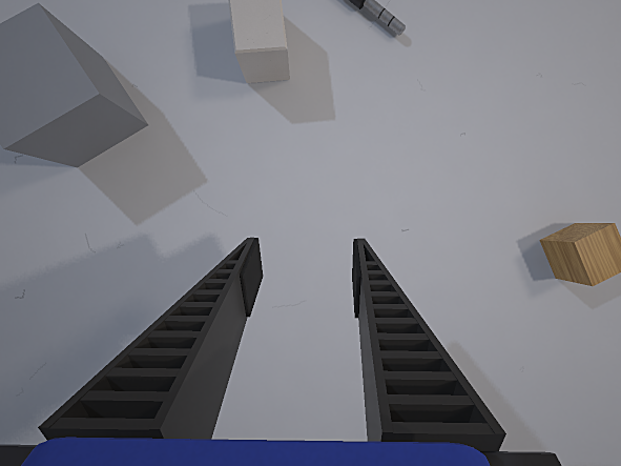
* **the cube at pixel (586, 252) lateral offset from jaws:** Right by 6.1 inches.
* **the block at pixel (57, 93) lateral offset from the jaws:** Left by 4.5 inches.
* **fingers to the cube at pixel (586, 252) forward along the tool axis:** 2.4 inches.
* **the block at pixel (257, 24) depth along approach from the jaw tips:** 3.7 inches.
